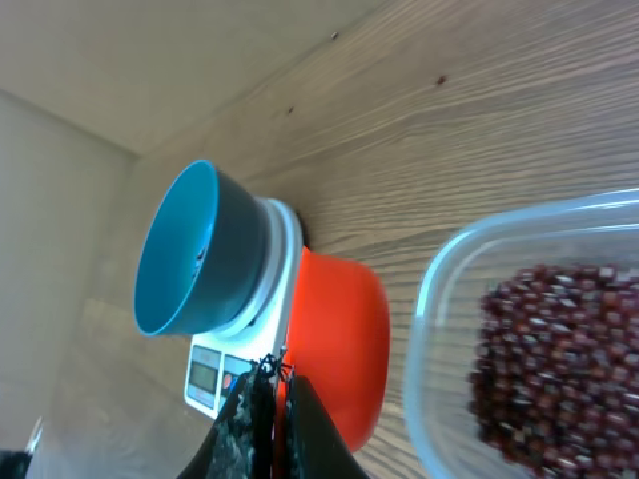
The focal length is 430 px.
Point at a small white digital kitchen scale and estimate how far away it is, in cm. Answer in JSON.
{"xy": [237, 343], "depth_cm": 40.3}
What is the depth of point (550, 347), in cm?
18.1
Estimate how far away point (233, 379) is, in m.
0.396
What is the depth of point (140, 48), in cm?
64.6
